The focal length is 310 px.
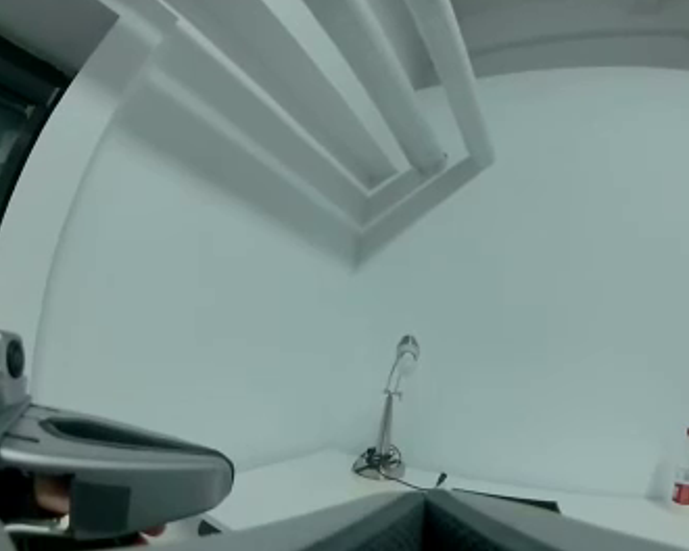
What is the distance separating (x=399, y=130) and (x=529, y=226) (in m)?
0.557

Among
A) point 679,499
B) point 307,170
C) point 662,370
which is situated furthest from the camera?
point 307,170

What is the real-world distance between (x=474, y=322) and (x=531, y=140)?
2.415 ft

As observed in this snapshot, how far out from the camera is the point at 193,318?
75.3cm

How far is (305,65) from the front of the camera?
0.939 meters

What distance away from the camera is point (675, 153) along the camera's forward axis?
702mm

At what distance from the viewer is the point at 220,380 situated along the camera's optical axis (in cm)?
77.9

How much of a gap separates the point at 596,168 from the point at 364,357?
107.4cm

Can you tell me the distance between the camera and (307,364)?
3.386 ft

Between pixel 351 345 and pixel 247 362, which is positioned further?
pixel 351 345

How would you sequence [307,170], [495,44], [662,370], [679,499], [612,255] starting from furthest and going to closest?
[495,44]
[307,170]
[612,255]
[662,370]
[679,499]

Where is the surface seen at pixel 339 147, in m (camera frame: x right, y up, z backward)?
(-0.031, 0.503, -1.242)

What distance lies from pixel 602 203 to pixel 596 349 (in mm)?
488

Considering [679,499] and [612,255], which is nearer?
[679,499]

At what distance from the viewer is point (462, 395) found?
2.866 feet

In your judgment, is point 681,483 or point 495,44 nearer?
point 681,483

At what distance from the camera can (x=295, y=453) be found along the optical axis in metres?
0.922

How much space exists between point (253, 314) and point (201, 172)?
1.299 ft

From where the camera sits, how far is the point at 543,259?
34.13 inches

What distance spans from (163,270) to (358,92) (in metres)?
0.947

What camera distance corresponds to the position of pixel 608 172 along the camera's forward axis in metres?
0.828

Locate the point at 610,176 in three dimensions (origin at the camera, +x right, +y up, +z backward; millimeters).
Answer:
(857, 378, -819)

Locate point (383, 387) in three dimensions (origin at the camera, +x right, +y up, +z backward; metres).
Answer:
(0.126, -0.387, -1.043)
